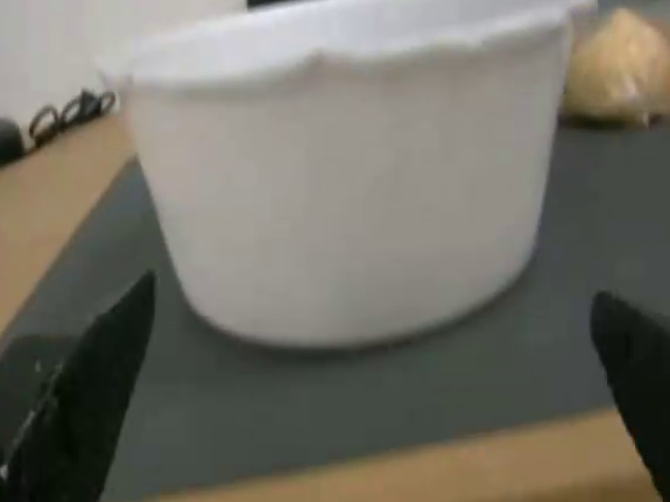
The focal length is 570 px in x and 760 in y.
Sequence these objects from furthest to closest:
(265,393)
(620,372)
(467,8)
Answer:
(467,8) → (265,393) → (620,372)

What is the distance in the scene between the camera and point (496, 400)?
0.650 ft

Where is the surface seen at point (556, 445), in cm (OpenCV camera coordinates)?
(7.1, 4.7, 17.9)

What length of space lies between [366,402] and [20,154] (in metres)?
0.522

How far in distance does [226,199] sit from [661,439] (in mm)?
149

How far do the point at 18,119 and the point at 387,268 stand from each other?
0.783 meters

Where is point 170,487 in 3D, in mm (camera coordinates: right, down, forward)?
(-55, 59, 184)

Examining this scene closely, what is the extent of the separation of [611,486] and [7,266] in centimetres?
34.8

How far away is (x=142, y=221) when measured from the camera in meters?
0.377

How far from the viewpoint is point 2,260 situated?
0.361m

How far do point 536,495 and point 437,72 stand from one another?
0.102 metres

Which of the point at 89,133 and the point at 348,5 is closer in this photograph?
the point at 348,5

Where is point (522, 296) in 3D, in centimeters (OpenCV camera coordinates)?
(8.2, 1.5, 24.8)

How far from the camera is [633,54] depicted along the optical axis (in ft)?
1.309

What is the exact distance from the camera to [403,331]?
225 mm

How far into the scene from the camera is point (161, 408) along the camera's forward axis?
217 millimetres

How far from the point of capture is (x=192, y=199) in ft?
0.705

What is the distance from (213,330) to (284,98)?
108 mm

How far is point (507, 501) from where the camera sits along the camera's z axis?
0.551 ft

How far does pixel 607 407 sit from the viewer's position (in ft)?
0.617

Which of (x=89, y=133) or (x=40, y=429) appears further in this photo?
(x=89, y=133)

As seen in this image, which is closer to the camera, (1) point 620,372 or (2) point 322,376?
(1) point 620,372

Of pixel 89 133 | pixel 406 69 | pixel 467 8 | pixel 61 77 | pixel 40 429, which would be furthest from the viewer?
pixel 61 77
